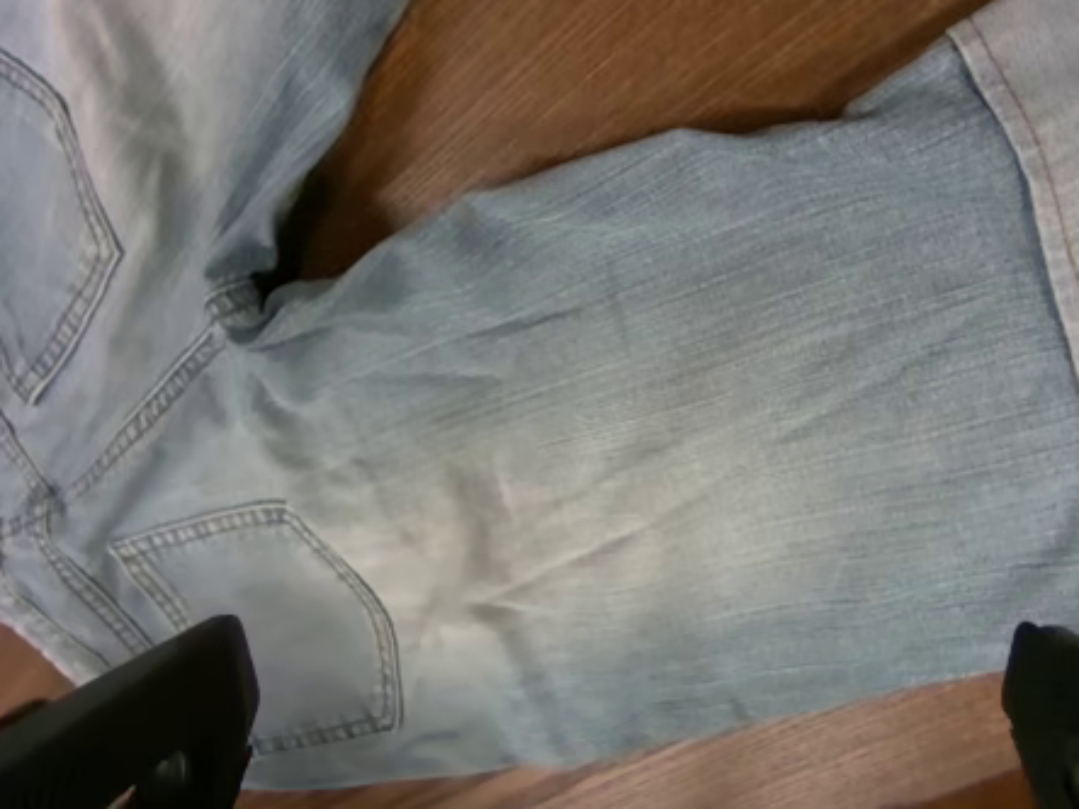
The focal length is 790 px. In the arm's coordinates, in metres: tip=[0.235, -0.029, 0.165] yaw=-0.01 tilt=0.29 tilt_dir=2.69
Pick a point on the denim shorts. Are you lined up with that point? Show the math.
Denim shorts: at (623, 479)
Going straight down, the gripper lands at: (791, 320)
Offset right in the picture ≈ -0.058 m
Offset up in the picture ≈ -0.066 m
Picture right, in the arm's axes = (cos(yaw), sin(yaw)) = (cos(-0.01), sin(-0.01)) = (1.000, -0.010)
Picture up, in the arm's axes = (-sin(yaw), cos(yaw)) = (0.010, 1.000)
Move = offset right × picture right + offset up × picture up = -0.058 × (1.000, -0.010) + (-0.066) × (0.010, 1.000) = (-0.059, -0.065) m
Goal = tip + move = (0.235, -0.029) + (-0.059, -0.065) = (0.176, -0.094) m
Distance to move = √((-0.059)² + (-0.065)²) = 0.088 m
Lined up (within 0.02 m)? 0.088 ≥ 0.02, so no
